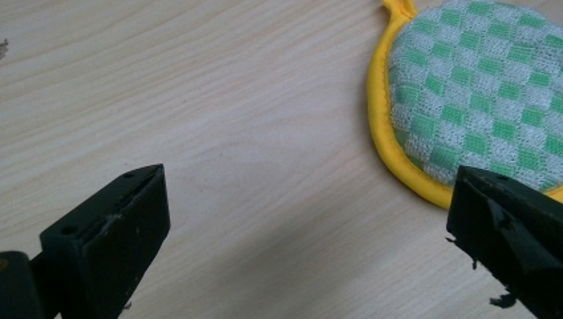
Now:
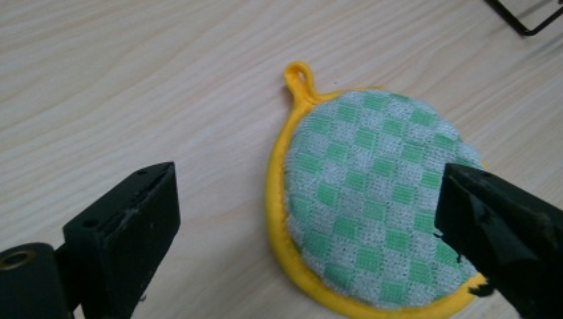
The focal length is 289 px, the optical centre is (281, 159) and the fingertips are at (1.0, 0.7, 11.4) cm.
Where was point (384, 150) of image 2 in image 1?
[490, 51]
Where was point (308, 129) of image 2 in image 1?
[413, 31]
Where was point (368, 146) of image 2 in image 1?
[473, 48]
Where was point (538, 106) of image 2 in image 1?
out of view
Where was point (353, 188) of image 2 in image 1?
[459, 82]
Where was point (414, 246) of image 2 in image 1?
[522, 136]
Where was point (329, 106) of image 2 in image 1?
[433, 12]
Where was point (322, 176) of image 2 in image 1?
[428, 70]
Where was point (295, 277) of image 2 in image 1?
[396, 166]
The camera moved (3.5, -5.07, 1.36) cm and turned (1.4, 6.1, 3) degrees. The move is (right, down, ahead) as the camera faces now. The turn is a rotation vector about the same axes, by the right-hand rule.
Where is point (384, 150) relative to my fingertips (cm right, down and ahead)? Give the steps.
Same point in image 1: (490, 51)
Lens distortion: small
Without the rotation = (490, 51) rotated by (-1.4, -6.1, -3) degrees = (440, 57)
Parallax in y = 57 - 150 = -93 px
Pixels from centre = 57 - 159 = -102 px
Depth = (focal length * move down - pixels from centre * move ahead) / parallax = (289 * (-5.07) - (-102) * 1.36) / (-93) = (-1465.23 - (-138.72)) / (-93) = -1326.51 / (-93) = 14.3 cm
Right of the camera = (x - centre x) * depth / focal length = (384 - 281) * 14.3 / 289 = 5.1 cm
Down from the camera = (y - centre y) * depth / focal length = (150 - 159) * 14.3 / 289 = -0.4 cm
From the fingertips = (right, down, depth) - fingertips = (5.1, -0.4, 14.3) - (1.0, 0.7, 11.4) = (4.1, -1.1, 2.9) cm
Between the fingers? no
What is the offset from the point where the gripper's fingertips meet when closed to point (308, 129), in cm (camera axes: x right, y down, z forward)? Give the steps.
Same point in image 1: (413, 31)
Lens distortion: small
Without the rotation = (413, 31) rotated by (-1.4, -6.1, -3) degrees = (370, 39)
Parallax in y = 39 - 129 = -90 px
Pixels from centre = 39 - 159 = -120 px
Depth = (focal length * move down - pixels from centre * move ahead) / parallax = (289 * (-5.07) - (-120) * 1.36) / (-90) = (-1465.23 - (-163.2)) / (-90) = -1302.03 / (-90) = 14.5 cm
Right of the camera = (x - centre x) * depth / focal length = (308 - 281) * 14.5 / 289 = 1.4 cm
Down from the camera = (y - centre y) * depth / focal length = (129 - 159) * 14.5 / 289 = -1.5 cm
From the fingertips = (right, down, depth) - fingertips = (1.4, -1.5, 14.5) - (1.0, 0.7, 11.4) = (0.4, -2.2, 3.1) cm
Between the fingers? no
